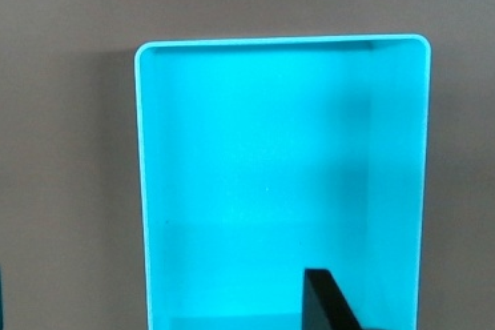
distance, fingertips to the bin near (280, 196): 15.4 inches
